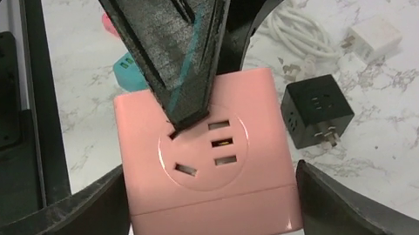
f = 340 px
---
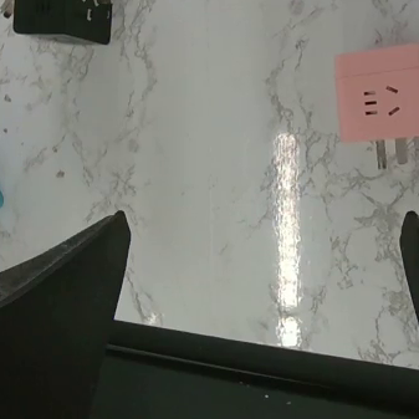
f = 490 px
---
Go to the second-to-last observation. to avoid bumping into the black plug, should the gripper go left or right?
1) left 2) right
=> 1) left
